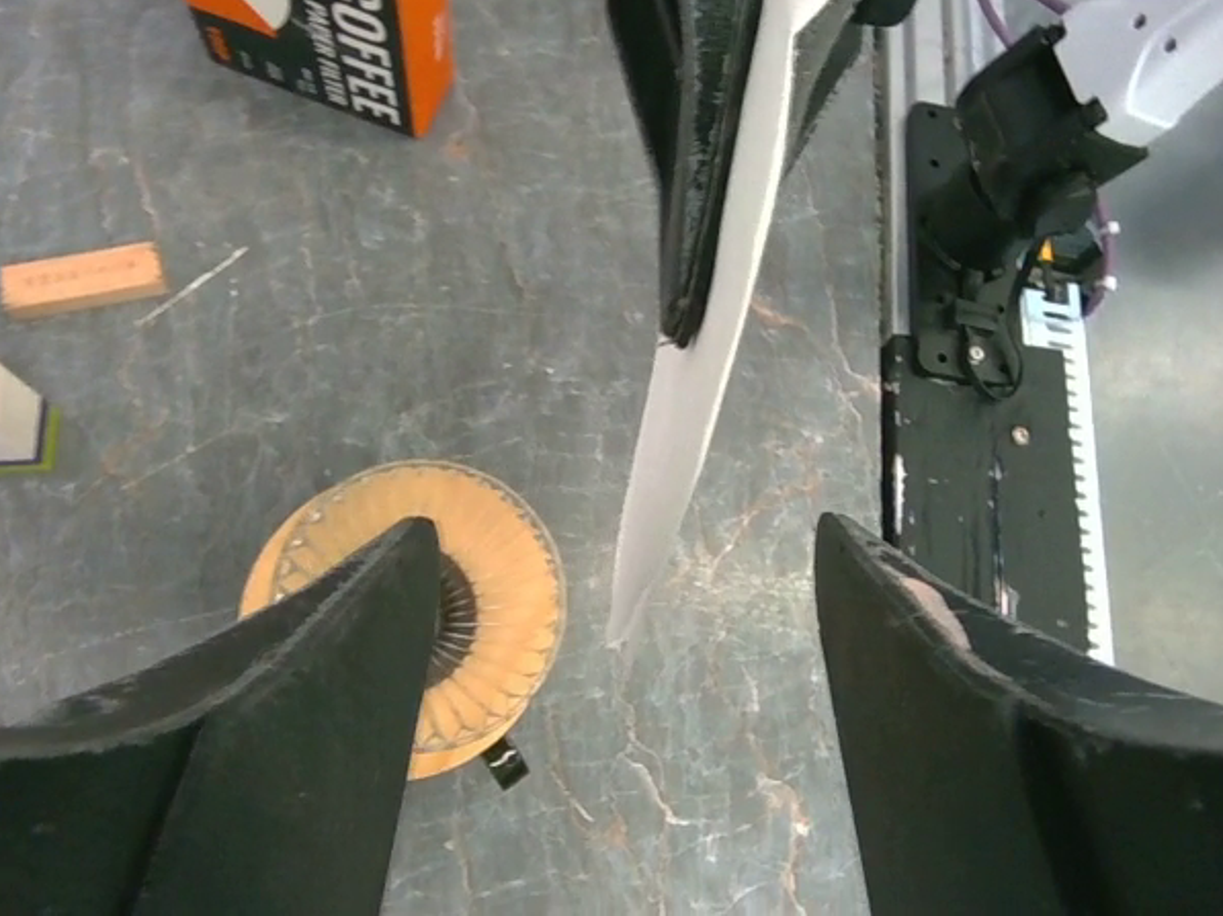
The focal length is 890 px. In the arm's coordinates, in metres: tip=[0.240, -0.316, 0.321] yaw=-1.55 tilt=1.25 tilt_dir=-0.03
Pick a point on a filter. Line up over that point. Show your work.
Filter: at (496, 638)
Going straight down, the gripper lands at: (550, 690)
Offset right in the image ≈ -0.026 m
Offset up in the image ≈ 0.013 m
Image right, in the arm's axes = (cos(yaw), sin(yaw)) = (cos(-1.55), sin(-1.55)) = (0.021, -1.000)
Image up, in the arm's axes = (-sin(yaw), cos(yaw)) = (1.000, 0.021)
Move = offset right * image right + offset up * image up = -0.026 * (0.021, -1.000) + 0.013 * (1.000, 0.021) = (0.012, 0.026) m
Goal = tip + move = (0.240, -0.316) + (0.012, 0.026) = (0.252, -0.290) m
Distance to move = sqrt(0.012^2 + 0.026^2) = 0.029 m
Lined up before moving (within 0.02 m)? 0.029 >= 0.02, so no
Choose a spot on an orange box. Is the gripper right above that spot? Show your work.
Orange box: at (322, 9)
Going straight down, the gripper lands at: (550, 690)
Offset right in the image ≈ -0.126 m
Offset up in the image ≈ 0.322 m
Image right, in the arm's axes = (cos(yaw), sin(yaw)) = (cos(-1.55), sin(-1.55)) = (0.021, -1.000)
Image up, in the arm's axes = (-sin(yaw), cos(yaw)) = (1.000, 0.021)
Move = offset right * image right + offset up * image up = -0.126 * (0.021, -1.000) + 0.322 * (1.000, 0.021) = (0.319, 0.133) m
Goal = tip + move = (0.240, -0.316) + (0.319, 0.133) = (0.559, -0.183) m
Distance to move = sqrt(0.319^2 + 0.133^2) = 0.346 m
Lined up (within 0.02 m)? 0.346 >= 0.02, so no
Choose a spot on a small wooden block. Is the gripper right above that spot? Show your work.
Small wooden block: at (80, 281)
Going straight down, the gripper lands at: (550, 690)
Offset right in the image ≈ -0.246 m
Offset up in the image ≈ 0.198 m
Image right, in the arm's axes = (cos(yaw), sin(yaw)) = (cos(-1.55), sin(-1.55)) = (0.021, -1.000)
Image up, in the arm's axes = (-sin(yaw), cos(yaw)) = (1.000, 0.021)
Move = offset right * image right + offset up * image up = -0.246 * (0.021, -1.000) + 0.198 * (1.000, 0.021) = (0.193, 0.250) m
Goal = tip + move = (0.240, -0.316) + (0.193, 0.250) = (0.433, -0.066) m
Distance to move = sqrt(0.193^2 + 0.250^2) = 0.316 m
Lined up (within 0.02 m)? 0.316 >= 0.02, so no
